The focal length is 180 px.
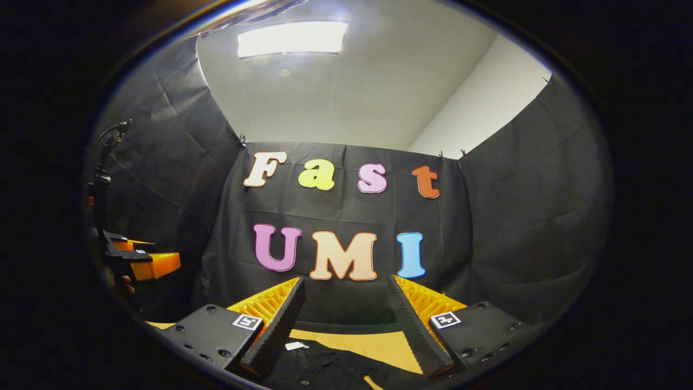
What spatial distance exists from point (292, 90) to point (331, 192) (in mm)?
1639

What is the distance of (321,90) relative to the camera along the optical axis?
162.8 centimetres

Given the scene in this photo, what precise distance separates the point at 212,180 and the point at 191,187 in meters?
0.18

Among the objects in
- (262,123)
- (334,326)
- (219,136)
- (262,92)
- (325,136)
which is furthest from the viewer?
(325,136)

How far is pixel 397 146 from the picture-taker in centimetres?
287.6

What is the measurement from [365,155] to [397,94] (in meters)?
1.40

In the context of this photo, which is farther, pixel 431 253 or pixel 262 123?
pixel 262 123

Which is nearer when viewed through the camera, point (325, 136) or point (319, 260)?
point (319, 260)

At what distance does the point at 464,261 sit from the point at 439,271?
0.706 feet

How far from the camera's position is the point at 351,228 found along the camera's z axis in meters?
0.98

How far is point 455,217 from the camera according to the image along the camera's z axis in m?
1.01

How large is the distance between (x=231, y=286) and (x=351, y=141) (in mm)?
2753

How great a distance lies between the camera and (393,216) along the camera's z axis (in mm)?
1013

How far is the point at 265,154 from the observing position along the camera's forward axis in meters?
1.17

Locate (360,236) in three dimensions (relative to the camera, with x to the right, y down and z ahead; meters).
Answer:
(0.098, 0.149, 0.962)

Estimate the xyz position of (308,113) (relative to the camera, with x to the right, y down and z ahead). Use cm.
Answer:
(-45.5, -149.7, 202.5)

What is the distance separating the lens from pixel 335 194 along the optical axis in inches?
42.60

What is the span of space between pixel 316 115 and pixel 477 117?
1.99 metres

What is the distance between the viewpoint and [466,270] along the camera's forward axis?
88.1cm

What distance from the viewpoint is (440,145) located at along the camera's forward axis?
6.156 ft

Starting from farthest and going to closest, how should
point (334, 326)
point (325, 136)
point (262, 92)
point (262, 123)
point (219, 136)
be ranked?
point (325, 136) > point (262, 123) > point (262, 92) > point (219, 136) > point (334, 326)

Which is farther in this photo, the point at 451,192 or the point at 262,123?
the point at 262,123

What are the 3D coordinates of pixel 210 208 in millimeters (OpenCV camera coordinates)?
(-853, -29, 920)
